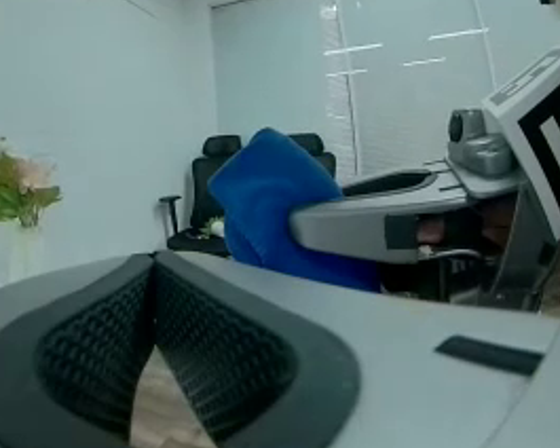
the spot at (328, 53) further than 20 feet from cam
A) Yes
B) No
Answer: B)
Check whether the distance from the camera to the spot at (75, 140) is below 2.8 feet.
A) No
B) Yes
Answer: A)
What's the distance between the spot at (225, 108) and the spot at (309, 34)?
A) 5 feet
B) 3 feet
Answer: B)
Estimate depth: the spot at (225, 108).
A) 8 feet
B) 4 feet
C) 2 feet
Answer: A)
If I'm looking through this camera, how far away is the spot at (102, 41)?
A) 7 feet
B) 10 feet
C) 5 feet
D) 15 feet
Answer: C)
